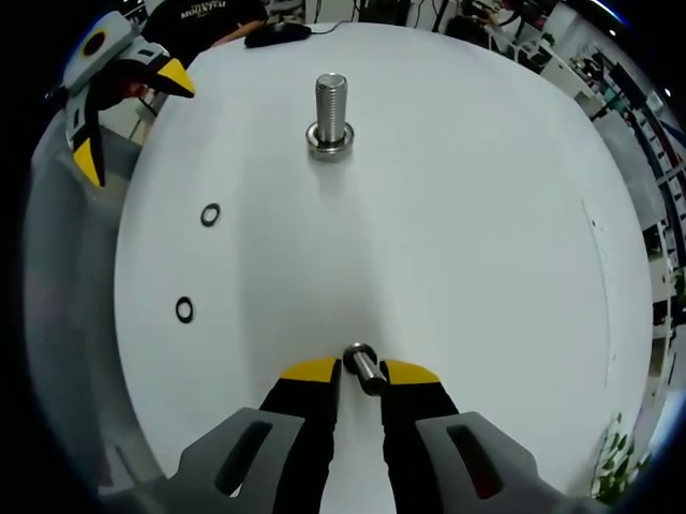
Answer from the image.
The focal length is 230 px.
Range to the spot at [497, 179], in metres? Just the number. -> 0.173
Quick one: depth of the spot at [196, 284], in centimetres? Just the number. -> 13.4
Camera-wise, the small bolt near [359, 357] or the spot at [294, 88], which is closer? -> small bolt near [359, 357]
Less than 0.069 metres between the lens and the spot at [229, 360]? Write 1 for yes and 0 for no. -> 0
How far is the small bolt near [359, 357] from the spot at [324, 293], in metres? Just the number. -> 0.044
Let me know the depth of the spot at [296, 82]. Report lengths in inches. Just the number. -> 7.4
